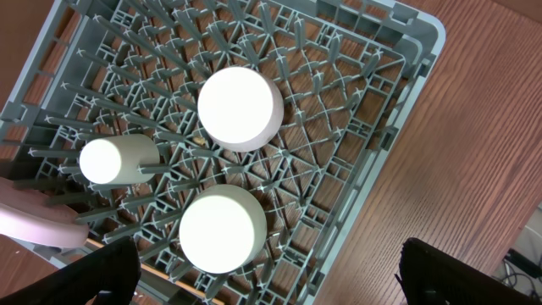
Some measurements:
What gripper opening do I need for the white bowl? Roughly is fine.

11 centimetres.

